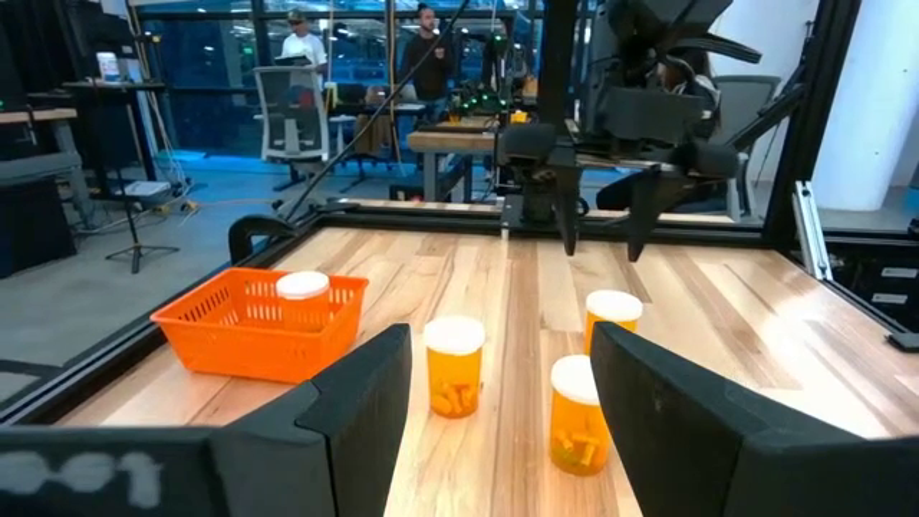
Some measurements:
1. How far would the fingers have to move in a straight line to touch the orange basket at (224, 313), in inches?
Roughly 16.5in.
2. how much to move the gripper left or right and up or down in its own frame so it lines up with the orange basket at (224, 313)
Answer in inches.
To center the orange basket at (224, 313) on the tool axis, the gripper moves 9.6in to the left and 5.7in down.
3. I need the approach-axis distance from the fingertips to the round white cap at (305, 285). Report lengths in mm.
Roughly 286mm ahead of the tips.
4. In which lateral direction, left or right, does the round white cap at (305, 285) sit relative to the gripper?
Left, no doubt.
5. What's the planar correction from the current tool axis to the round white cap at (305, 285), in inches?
The gripper should go 6.0in to the left and 4.1in down.
